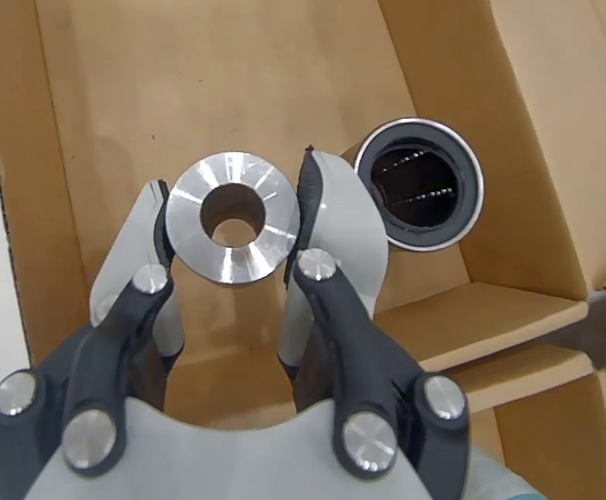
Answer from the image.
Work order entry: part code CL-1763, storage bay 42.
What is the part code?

The part code is CL-1763.

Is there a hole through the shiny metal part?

Yes, through its centre.

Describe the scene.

A grey and black two-fingered gripper reaches down into an open cardboard box. Between its fingers is a shiny metal ring-shaped part with a hole through the middle. To the right sits a hollow cylinder with a dark inner lining and a metallic rim.

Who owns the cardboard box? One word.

Unknown

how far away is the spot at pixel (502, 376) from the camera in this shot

I'd estimate 6.3 inches.

